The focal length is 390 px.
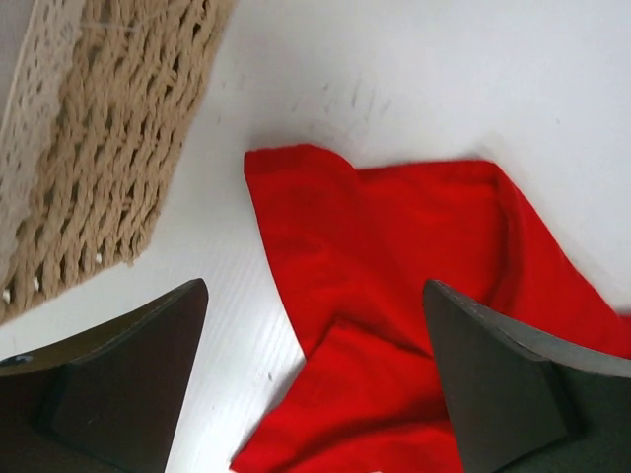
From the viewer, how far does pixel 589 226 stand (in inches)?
10.53

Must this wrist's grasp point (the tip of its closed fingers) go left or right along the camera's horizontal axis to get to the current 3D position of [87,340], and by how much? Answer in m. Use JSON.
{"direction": "left", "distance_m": 0.051}

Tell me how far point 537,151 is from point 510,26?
8.1 centimetres

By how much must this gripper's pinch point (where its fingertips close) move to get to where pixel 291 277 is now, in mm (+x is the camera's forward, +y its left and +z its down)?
(119, 17, 7)

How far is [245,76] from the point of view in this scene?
0.791 feet

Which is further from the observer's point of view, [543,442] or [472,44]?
[472,44]

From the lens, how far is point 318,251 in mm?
264

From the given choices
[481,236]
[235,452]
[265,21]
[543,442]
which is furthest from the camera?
[235,452]

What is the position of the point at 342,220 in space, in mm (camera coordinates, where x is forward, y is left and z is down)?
(260, -16, -15)

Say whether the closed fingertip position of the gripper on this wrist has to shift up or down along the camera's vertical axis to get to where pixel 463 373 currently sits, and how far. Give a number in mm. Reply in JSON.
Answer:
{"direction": "down", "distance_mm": 20}

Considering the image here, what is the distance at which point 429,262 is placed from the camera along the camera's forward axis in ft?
0.878

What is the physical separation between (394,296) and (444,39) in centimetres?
16.9

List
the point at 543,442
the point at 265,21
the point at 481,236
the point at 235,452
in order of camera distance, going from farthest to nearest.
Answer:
the point at 235,452
the point at 481,236
the point at 265,21
the point at 543,442

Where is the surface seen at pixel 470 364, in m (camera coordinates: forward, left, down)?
(0.103, -0.041, 0.032)

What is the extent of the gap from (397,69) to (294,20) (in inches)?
2.78

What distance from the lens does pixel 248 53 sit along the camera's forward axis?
0.238 m

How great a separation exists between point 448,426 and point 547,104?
24.1 centimetres

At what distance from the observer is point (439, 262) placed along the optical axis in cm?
26.8

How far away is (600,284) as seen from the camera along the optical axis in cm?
27.7

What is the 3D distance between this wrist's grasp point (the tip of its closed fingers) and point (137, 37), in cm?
12.1

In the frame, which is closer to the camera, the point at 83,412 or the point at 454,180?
the point at 83,412

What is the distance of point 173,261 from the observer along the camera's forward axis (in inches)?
10.44

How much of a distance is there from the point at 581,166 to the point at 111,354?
0.962ft

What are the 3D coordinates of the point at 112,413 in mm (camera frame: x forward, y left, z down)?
(82, 44, 37)

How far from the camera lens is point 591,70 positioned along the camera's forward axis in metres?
0.246

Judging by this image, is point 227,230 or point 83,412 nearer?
point 83,412

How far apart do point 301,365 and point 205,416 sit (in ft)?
0.278
